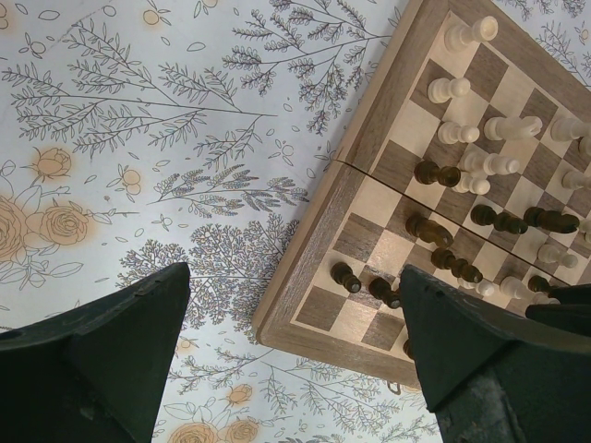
If you were moving the chessmen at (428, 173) instead, would you move it left or right, as the camera sees it, to put it dead centre? Answer: left
If I push the chessmen from its left side, will it move away from the centre or toward the centre of the photo? Answer: away from the centre
